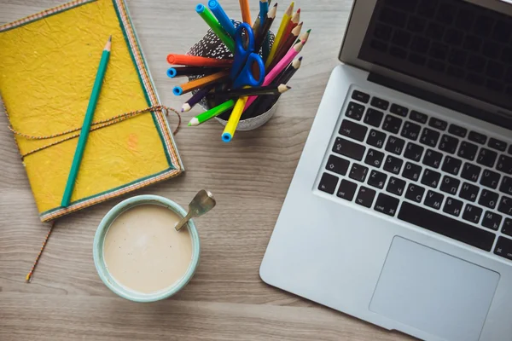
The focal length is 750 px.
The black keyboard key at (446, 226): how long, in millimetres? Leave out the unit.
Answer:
90
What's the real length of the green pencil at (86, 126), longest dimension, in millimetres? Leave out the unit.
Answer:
168
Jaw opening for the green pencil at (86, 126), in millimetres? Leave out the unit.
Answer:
7
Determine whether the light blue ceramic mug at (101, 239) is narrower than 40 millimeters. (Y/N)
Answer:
N.
